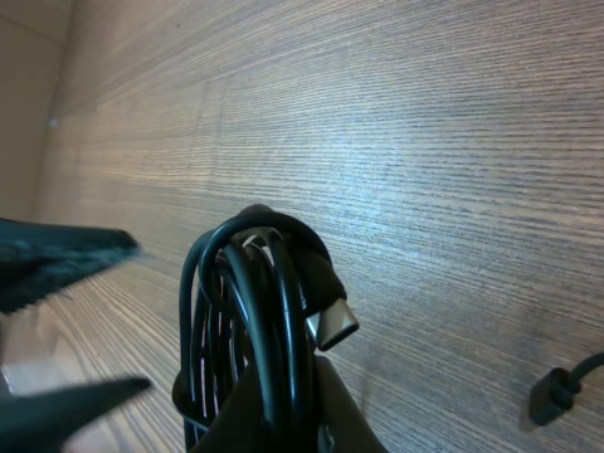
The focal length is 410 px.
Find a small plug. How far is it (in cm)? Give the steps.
Position in the image: (551, 400)
Edge pixels: (529, 415), (569, 383)
Apparent span = sqrt((569 - 529)^2 + (415 - 383)^2) = 51 px
True span: about 2.0 cm
Depth = focal length * true span / apparent span = 410 * 2.0 / 51 = 16.1 cm
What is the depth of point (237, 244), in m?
0.098
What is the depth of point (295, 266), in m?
0.096
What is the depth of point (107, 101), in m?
0.575
